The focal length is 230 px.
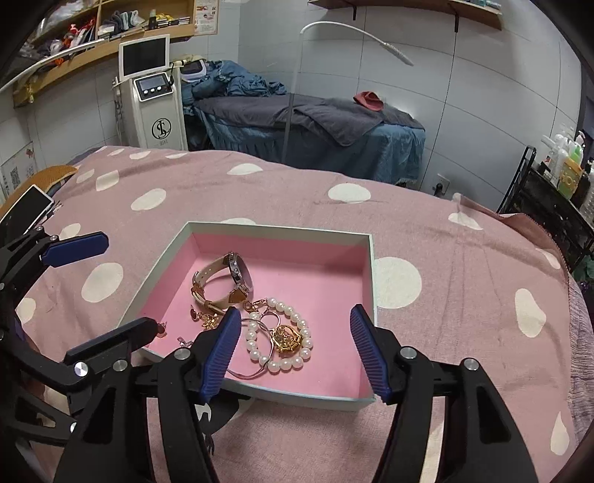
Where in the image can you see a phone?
[30, 206]

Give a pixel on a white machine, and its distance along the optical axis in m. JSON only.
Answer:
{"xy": [156, 108], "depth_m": 0.958}

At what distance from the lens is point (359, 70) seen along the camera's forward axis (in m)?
1.079

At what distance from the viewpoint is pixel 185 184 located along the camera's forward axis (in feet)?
1.224

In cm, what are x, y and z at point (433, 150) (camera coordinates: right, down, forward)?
(75.7, -55.2, 100.8)

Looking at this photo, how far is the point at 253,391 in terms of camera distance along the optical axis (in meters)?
0.124

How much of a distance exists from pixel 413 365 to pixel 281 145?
95.5 cm

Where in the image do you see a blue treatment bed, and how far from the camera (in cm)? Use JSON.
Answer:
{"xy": [316, 123], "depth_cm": 70.4}

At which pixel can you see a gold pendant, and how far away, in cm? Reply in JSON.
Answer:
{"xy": [286, 336], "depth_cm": 18.0}

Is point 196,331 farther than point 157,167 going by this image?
No

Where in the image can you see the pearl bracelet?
(293, 357)

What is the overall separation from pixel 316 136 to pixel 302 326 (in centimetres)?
72.2

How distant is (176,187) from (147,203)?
0.062 metres

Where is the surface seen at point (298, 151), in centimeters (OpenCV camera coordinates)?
(0.6, -37.3, 80.4)

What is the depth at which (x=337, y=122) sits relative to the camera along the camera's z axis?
0.678 metres

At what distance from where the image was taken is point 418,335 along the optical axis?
6.84 inches

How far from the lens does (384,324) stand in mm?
188

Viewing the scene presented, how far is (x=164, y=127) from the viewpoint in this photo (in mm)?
1078

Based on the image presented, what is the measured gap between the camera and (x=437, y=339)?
0.547ft

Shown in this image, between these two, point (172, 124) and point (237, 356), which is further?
point (172, 124)

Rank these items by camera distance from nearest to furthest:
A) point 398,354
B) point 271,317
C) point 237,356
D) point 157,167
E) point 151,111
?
point 398,354 → point 237,356 → point 271,317 → point 157,167 → point 151,111

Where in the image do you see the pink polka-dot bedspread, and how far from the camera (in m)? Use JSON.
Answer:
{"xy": [446, 268], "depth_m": 0.226}

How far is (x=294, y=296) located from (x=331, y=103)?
83.9 centimetres
